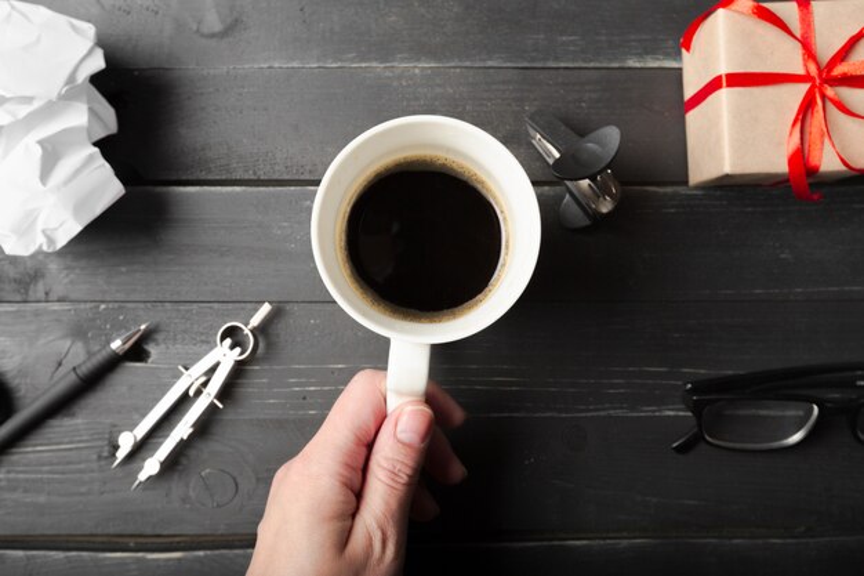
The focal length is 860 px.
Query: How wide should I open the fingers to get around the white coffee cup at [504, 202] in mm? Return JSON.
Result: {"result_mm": 84}
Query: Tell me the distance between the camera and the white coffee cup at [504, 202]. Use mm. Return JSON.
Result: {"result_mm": 342}
